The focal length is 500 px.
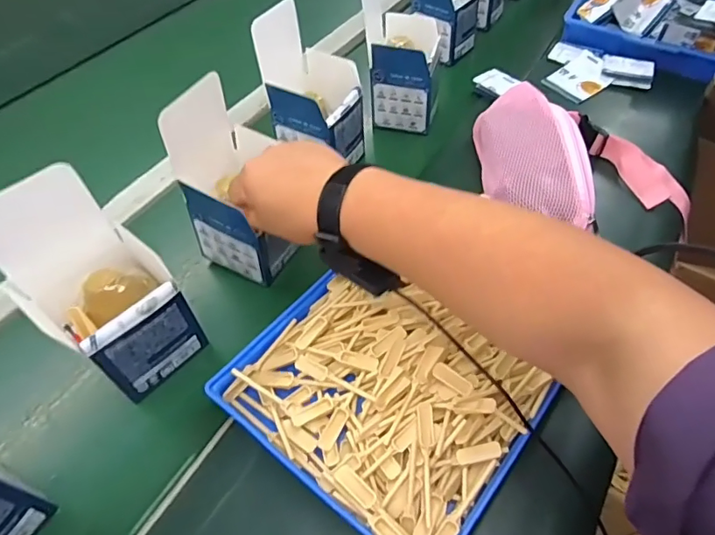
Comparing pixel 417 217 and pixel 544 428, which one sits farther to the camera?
pixel 544 428

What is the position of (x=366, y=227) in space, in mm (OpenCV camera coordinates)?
(8, -29, 366)

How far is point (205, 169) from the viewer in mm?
483

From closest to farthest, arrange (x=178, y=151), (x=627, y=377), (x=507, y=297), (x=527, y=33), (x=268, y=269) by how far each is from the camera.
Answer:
(x=627, y=377)
(x=507, y=297)
(x=178, y=151)
(x=268, y=269)
(x=527, y=33)

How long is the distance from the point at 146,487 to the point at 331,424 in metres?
0.174

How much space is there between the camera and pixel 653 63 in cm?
71.3

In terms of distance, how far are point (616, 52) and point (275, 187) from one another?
67.6 centimetres

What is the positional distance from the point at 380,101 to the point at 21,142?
535 millimetres

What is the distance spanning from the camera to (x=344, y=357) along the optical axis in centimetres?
44.9

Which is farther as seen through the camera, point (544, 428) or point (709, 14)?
point (709, 14)

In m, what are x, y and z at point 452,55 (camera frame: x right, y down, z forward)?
(0.157, -0.345, 0.786)

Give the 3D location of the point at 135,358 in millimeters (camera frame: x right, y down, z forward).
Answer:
(-182, 76, 443)

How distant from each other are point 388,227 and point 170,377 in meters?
0.269

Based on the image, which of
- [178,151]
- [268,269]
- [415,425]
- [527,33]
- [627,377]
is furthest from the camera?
[527,33]

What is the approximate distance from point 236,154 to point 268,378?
23.1 centimetres

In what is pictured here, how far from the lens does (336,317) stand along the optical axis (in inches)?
18.62

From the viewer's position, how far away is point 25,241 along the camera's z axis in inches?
16.08

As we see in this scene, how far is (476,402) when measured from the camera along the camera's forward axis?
1.289 ft

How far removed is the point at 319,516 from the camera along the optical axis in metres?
0.404

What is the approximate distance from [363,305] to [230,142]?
209 mm

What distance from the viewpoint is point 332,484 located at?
0.387 meters

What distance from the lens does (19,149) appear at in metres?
0.792

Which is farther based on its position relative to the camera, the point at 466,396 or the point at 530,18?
the point at 530,18
